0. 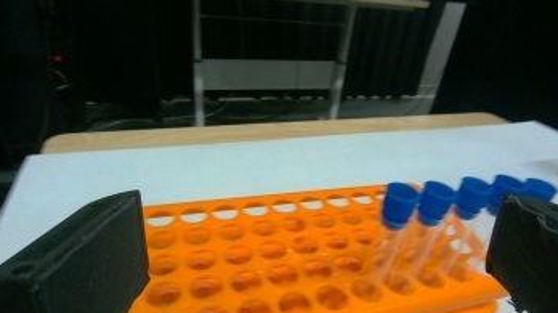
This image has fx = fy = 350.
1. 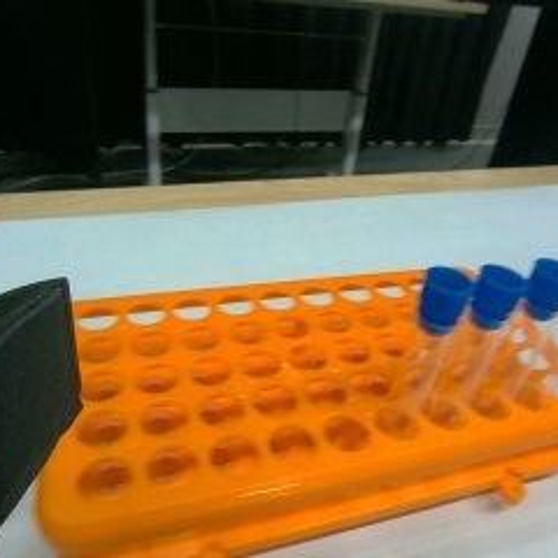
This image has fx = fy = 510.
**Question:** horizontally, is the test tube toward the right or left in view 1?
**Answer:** right

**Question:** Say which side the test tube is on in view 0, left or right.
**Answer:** right

